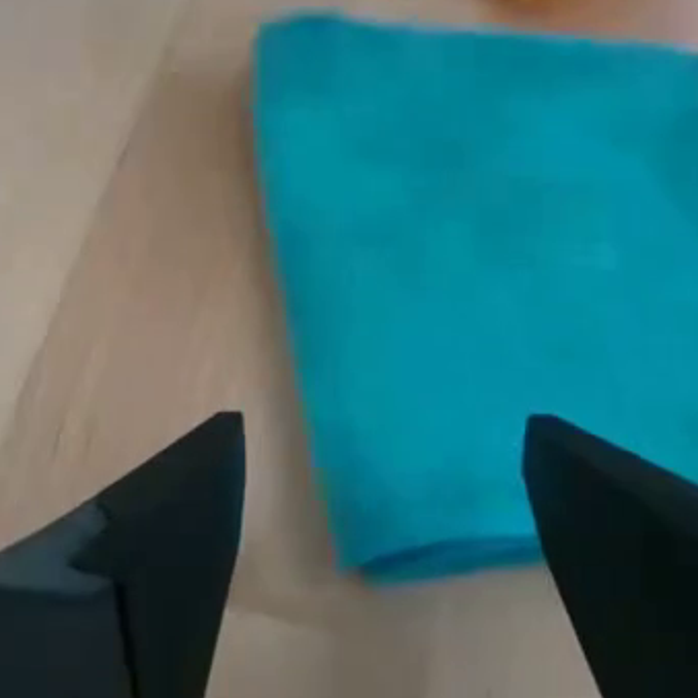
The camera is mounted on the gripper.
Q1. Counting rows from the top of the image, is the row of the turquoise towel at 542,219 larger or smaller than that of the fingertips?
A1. smaller

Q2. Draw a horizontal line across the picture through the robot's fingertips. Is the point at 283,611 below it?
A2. yes

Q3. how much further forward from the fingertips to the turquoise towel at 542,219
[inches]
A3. 3.1

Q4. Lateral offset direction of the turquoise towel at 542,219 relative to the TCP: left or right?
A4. right

